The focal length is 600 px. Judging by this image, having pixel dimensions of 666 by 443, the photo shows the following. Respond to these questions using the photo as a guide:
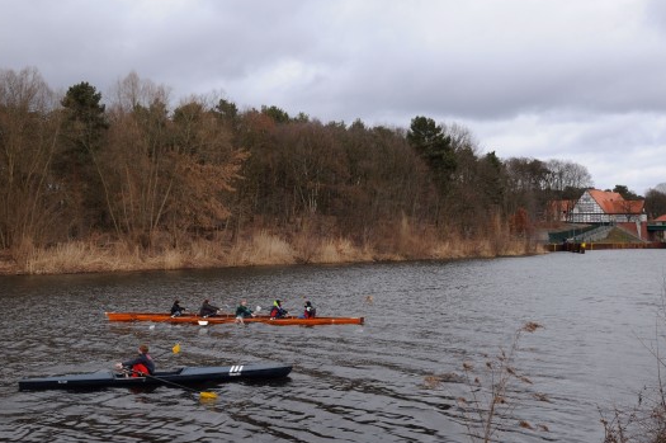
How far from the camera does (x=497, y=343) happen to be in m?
22.5

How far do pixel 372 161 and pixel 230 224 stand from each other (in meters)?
20.2

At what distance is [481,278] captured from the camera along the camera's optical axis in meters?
47.2

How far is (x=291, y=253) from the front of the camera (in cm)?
5683

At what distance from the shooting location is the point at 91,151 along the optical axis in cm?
5277

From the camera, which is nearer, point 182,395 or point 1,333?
point 182,395

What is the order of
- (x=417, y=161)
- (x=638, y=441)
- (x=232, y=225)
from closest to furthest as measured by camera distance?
1. (x=638, y=441)
2. (x=232, y=225)
3. (x=417, y=161)

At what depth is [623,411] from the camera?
1453 centimetres

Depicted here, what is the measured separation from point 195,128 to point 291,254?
14440 millimetres

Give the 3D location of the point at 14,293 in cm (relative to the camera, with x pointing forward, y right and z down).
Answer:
(3434, -1822, 414)

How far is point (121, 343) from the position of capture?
74.0 feet

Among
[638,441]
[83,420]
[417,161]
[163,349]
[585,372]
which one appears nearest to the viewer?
[638,441]

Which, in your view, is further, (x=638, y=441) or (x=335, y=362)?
(x=335, y=362)

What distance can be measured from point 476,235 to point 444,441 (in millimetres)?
65750

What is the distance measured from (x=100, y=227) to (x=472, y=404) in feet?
160

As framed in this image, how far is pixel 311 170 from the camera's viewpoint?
231ft

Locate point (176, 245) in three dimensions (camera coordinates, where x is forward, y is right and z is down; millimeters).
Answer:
(53363, -13835, 2137)

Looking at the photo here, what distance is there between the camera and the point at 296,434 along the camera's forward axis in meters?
13.1

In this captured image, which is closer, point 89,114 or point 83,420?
point 83,420

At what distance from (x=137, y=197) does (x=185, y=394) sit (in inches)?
1592

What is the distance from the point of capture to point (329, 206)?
71507mm

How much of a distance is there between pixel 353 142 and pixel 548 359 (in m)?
55.9

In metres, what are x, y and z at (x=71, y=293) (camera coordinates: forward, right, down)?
(35.09, -15.27, 4.22)
